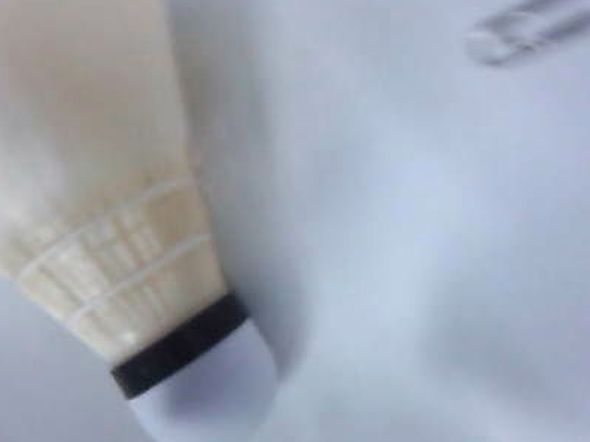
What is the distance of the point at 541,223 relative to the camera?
0.362 feet

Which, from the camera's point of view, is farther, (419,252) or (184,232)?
(184,232)

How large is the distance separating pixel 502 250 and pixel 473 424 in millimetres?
31

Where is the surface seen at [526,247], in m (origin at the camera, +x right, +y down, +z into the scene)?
(0.038, 0.004, 0.112)

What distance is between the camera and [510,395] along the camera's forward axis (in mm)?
114

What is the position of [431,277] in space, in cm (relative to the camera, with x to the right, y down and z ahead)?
(2.4, 1.0, 12.0)

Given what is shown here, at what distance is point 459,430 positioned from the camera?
0.388 feet

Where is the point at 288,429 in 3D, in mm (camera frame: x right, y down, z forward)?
(-1, 41, 134)

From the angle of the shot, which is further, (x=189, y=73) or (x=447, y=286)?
(x=189, y=73)

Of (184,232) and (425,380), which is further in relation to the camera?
(184,232)

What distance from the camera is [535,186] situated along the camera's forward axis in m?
0.111

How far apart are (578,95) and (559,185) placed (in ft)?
0.047

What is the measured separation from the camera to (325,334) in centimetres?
13.0

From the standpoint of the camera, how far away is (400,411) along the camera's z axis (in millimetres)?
123

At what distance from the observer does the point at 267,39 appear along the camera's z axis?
0.439 feet

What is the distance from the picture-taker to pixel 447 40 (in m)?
0.116

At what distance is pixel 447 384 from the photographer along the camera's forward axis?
119 millimetres

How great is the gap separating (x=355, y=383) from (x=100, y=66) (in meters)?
0.090

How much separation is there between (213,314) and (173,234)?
0.020m

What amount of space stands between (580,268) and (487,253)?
1.5 centimetres
